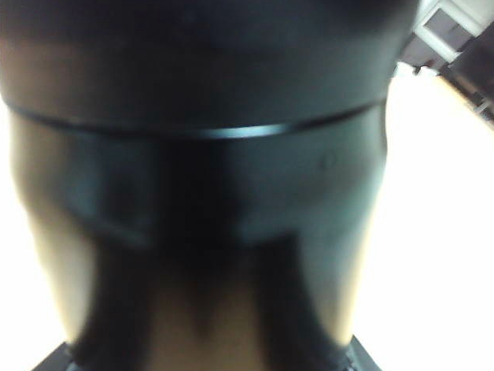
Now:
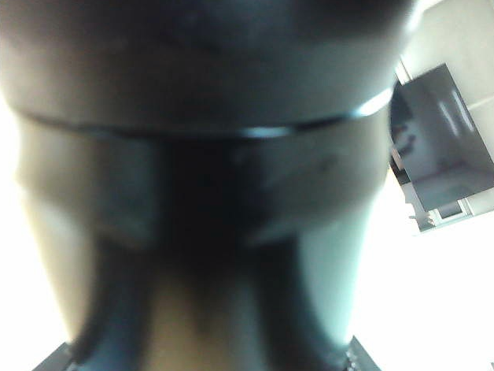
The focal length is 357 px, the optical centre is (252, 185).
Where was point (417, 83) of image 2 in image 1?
[493, 30]
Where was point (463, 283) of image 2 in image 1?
out of view
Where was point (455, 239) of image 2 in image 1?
out of view
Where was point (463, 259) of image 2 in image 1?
out of view
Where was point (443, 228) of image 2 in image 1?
out of view
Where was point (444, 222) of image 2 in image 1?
out of view
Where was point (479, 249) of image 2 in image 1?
out of view
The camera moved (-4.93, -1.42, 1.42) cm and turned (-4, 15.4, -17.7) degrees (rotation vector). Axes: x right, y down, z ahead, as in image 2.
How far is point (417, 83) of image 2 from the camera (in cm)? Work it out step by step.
Same point in image 1: (493, 30)
Lens distortion: small
With the camera's turn undone = (493, 30) rotated by (4, -15.4, 17.7) degrees = (410, 83)
Parallax in x = 410 - 417 = -7 px, too small to triangulate
Depth ≈ 460.2 cm
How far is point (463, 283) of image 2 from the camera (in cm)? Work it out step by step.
Same point in image 1: out of view, so can't triangulate
Depth ≈ 362.0 cm
